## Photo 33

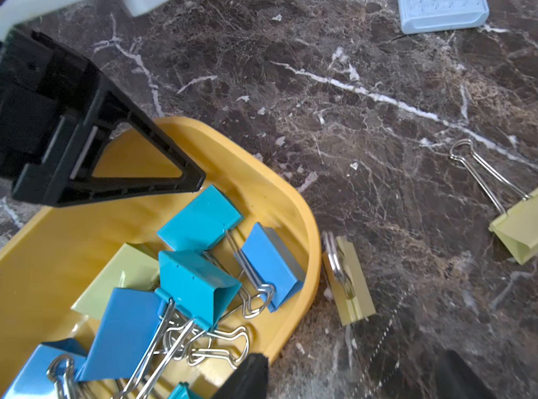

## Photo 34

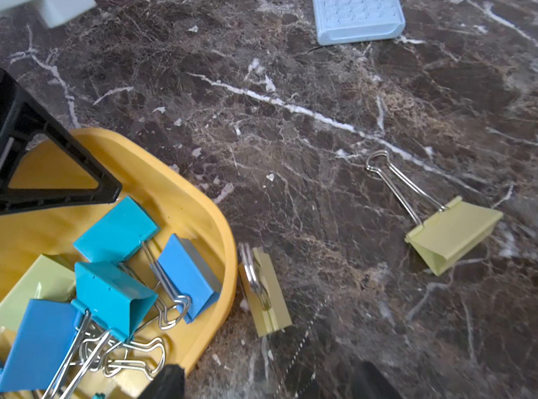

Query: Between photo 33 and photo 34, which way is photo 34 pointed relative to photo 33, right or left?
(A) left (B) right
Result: (B) right
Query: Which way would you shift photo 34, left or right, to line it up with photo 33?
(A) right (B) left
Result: (A) right
